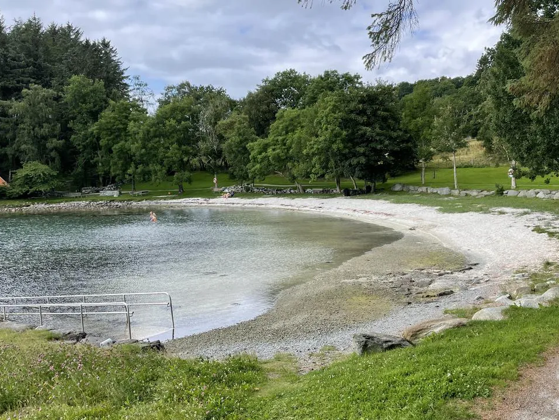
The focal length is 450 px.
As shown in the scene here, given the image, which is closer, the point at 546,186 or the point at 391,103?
the point at 546,186

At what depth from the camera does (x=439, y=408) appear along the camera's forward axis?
566 centimetres

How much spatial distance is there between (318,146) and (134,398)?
45.7 meters

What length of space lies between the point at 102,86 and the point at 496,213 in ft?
232

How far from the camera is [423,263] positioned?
781 inches

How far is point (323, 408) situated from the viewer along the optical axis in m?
6.10

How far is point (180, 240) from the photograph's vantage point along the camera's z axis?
1263 inches

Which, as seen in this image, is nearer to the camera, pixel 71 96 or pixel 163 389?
pixel 163 389

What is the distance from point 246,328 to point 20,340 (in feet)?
19.5

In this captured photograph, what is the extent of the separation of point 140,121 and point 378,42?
6845 cm

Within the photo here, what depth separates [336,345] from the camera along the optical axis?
35.4 feet

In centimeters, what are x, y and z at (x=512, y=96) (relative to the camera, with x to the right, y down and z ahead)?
(1348, -654, 2559)

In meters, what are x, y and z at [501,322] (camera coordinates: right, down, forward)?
(4.57, 2.30, 9.11)

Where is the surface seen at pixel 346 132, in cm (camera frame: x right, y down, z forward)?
(749, -857, 4983)

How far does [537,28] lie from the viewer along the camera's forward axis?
13.9m

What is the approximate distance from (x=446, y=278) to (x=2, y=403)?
14248 millimetres

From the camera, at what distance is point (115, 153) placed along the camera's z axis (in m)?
73.0

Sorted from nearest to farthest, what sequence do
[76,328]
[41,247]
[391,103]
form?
[76,328], [41,247], [391,103]

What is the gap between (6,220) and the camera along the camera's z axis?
5094 cm

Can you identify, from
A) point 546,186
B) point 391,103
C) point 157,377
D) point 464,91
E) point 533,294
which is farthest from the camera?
point 464,91

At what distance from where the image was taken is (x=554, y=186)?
36678 mm

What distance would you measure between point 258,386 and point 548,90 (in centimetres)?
1270

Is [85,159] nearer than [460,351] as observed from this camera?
No
